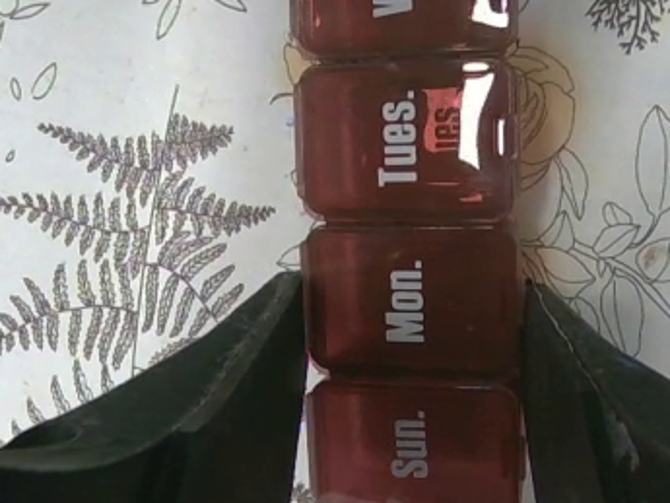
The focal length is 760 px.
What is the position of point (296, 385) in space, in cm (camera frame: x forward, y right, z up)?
(13.6, -0.6, -2.3)

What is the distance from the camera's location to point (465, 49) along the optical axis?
4.91 inches

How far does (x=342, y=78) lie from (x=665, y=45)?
0.198 ft

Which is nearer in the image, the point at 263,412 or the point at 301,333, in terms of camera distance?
the point at 263,412

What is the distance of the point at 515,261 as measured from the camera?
0.420 ft

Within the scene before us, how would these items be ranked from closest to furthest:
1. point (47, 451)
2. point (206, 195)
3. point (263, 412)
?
1. point (47, 451)
2. point (263, 412)
3. point (206, 195)

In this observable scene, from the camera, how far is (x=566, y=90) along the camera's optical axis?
0.14m

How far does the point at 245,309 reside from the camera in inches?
4.92

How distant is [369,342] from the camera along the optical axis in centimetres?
13.8

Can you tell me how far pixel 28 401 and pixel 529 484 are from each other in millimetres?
122

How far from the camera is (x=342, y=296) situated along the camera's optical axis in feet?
0.46

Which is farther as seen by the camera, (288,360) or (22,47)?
(22,47)

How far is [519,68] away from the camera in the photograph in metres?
0.14

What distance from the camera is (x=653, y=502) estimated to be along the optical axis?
60 millimetres

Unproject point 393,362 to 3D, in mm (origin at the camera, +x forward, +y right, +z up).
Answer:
(137, 11, -20)

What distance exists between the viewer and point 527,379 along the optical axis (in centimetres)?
13.0

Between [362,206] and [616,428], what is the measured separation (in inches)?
2.67

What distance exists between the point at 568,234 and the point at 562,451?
0.190 ft

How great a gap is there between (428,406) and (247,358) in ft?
0.15

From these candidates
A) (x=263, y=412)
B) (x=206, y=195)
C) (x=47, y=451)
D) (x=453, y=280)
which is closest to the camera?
(x=47, y=451)

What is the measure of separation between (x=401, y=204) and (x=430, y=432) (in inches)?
1.61

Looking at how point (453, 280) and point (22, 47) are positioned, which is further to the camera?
point (22, 47)

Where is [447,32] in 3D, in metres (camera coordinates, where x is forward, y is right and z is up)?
(0.124, 0.019, 0.037)
